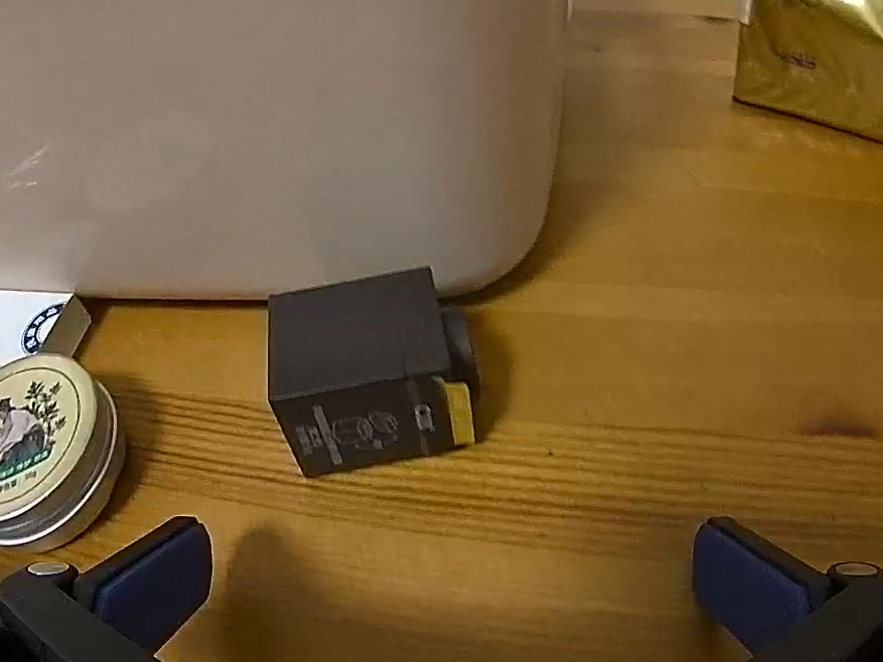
[request] Viewed in portrait after a clockwise quarter-turn, does the white box at (15, 323) lie toward the bottom or top? Format: JSON
[reply] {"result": "top"}
[request] Which direction, left or right, would a camera pan that heads away from the tin at (31, 449)? Format: JSON
[reply] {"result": "right"}
